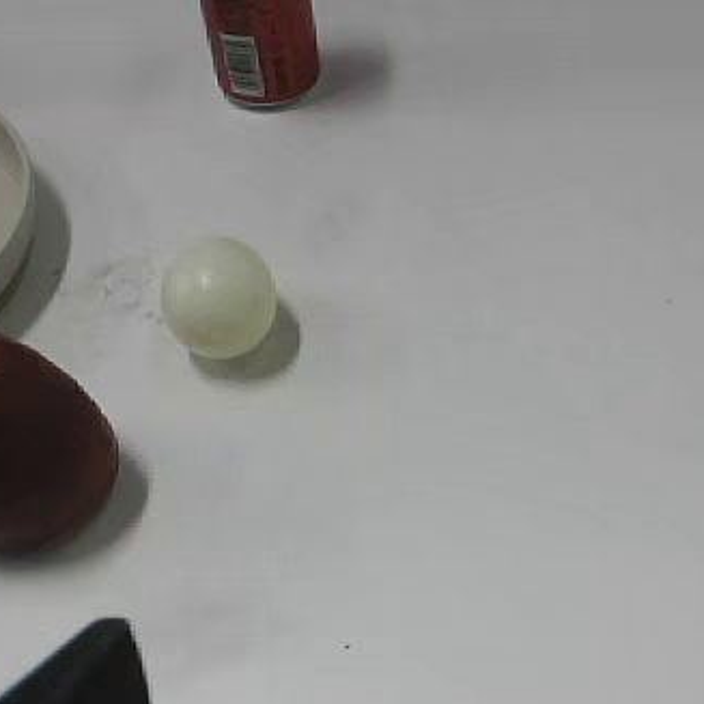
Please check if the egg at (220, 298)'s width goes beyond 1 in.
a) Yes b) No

a

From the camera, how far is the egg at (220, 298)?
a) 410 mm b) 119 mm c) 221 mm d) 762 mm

a

